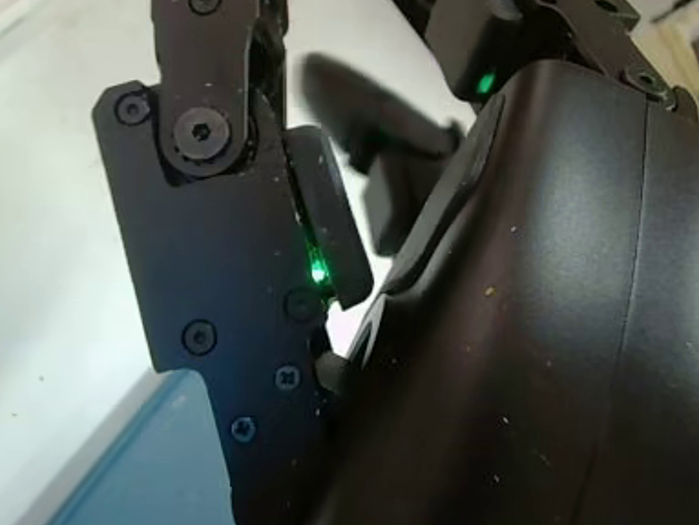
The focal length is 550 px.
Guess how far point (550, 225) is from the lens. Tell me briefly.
Looks like 6.1 cm.
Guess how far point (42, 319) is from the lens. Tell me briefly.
Looks like 20.0 cm.
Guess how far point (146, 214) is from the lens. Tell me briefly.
Looks like 7.1 cm.
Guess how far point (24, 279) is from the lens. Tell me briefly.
Looks like 19.8 cm.
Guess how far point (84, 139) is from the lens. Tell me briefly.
Looks like 22.1 cm.
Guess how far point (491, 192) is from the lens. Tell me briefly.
Looks like 6.4 cm.
